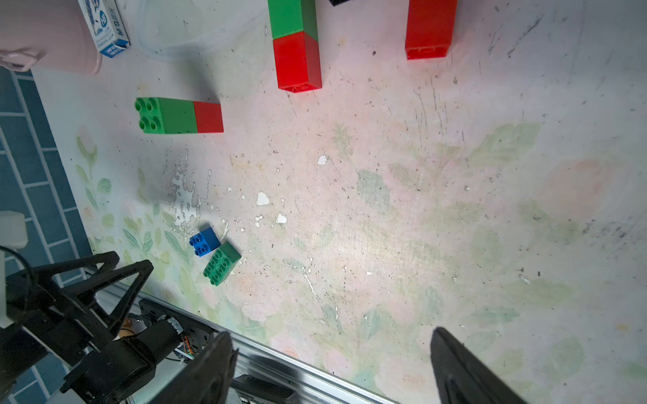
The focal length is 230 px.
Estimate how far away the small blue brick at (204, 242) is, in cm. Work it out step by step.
Physical span: about 3.8 cm
Edge pixels: (194, 248), (215, 236)
Span in the image = sqrt((215 - 194)^2 + (248 - 236)^2) = 24 px
Distance = focal length * physical span / span in the image = 230 * 3.8 / 24 = 36.4 cm
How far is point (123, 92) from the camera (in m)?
0.34
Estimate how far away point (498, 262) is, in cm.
22.3
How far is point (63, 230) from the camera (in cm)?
51.7
